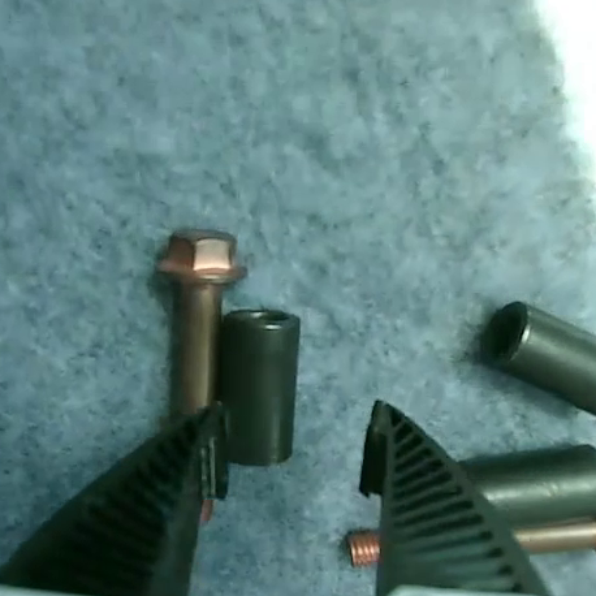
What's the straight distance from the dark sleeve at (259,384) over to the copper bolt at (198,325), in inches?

0.8

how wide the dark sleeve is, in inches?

0.7

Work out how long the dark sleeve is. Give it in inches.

1.5

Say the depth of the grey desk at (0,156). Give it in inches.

5.4

